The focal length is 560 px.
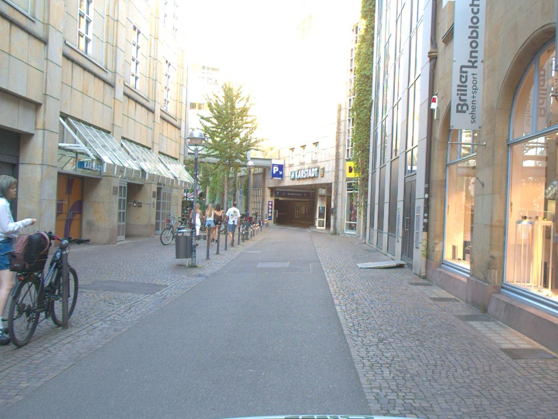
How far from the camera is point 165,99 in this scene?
28.3 meters

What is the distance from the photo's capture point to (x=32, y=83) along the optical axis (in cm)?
1466

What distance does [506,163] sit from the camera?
28.1ft

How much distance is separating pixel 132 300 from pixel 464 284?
583cm

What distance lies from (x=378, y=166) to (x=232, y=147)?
523 inches

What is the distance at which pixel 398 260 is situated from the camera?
15669mm

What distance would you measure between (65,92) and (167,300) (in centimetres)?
935

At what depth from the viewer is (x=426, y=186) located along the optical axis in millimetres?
13125

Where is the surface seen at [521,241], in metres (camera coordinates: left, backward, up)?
(-3.73, -8.54, -0.47)

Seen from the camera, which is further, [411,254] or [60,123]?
[60,123]

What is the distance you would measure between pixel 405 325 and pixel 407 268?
7.42 metres

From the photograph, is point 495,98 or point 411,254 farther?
point 411,254

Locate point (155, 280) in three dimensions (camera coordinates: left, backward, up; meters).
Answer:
(2.61, -12.08, -1.43)

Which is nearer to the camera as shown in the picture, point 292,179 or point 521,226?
point 521,226

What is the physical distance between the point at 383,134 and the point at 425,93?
8450mm

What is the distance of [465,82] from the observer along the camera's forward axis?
907cm

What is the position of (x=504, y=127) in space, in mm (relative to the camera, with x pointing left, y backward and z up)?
(-3462, -8521, 1204)

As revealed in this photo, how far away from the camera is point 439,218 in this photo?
12.4 m

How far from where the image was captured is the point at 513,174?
8456mm

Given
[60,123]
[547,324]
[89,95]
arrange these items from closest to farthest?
[547,324] → [60,123] → [89,95]

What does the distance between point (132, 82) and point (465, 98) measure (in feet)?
55.7

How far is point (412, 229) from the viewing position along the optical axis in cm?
1499

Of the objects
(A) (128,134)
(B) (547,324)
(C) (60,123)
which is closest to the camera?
(B) (547,324)
